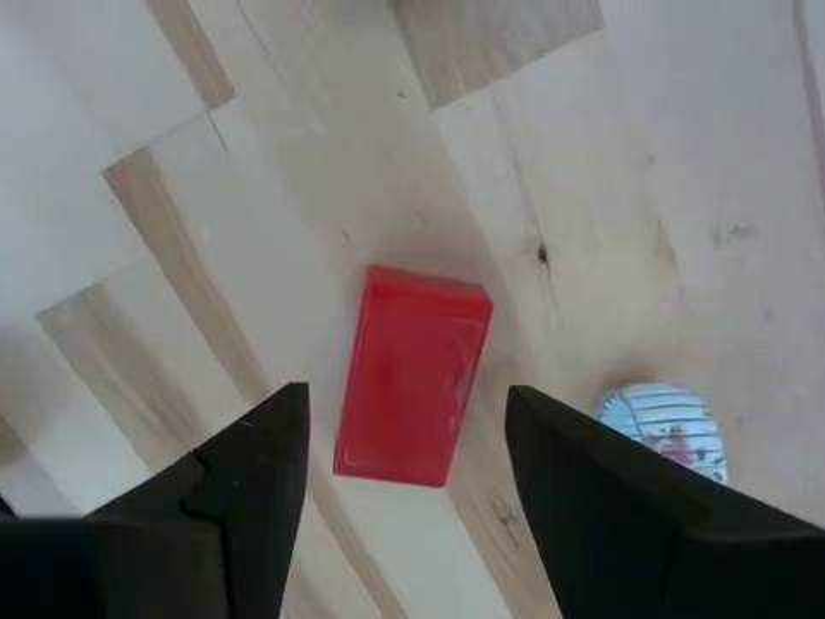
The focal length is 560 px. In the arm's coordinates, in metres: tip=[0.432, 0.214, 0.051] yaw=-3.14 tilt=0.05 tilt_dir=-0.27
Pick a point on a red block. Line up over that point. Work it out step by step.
Red block: at (411, 373)
Where the gripper would land: (404, 328)
Gap right in the image ≈ 0.003 m
Gap up in the image ≈ -0.013 m
Image right, in the arm's axes = (cos(yaw), sin(yaw)) = (cos(-3.14), sin(-3.14)) = (-1.000, -0.002)
Image up, in the arm's axes = (-sin(yaw), cos(yaw)) = (0.002, -1.000)
Move = gap right × image right + gap up × image up = 0.003 × (-1.000, -0.002) + (-0.013) × (0.002, -1.000) = (-0.003, 0.013) m
Target = tip + move = (0.432, 0.214) + (-0.003, 0.013) = (0.429, 0.227) m
Distance to move = √((-0.003)² + 0.013²) = 0.013 m
Lined up before the move (within 0.02 m)? 0.013 < 0.02, so yes
